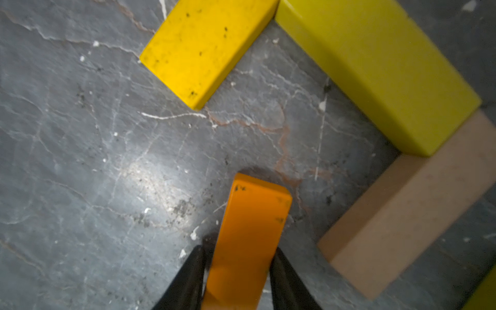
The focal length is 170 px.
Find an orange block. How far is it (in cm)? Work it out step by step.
Position in the image: (259, 203)
Edges: (217, 240), (272, 257)
Apparent size = √((272 - 217)² + (257 - 240)²) = 58 px
True size ≈ 2.7 cm
Distance = focal length × true size / apparent size = 170 × 2.7 / 58 = 7.9 cm
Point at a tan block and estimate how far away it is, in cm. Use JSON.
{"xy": [424, 192], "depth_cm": 7.7}
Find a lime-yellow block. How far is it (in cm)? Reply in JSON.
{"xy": [360, 38], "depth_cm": 7.0}
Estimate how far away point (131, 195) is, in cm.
9.3
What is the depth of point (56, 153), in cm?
9.0
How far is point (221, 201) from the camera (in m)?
0.093
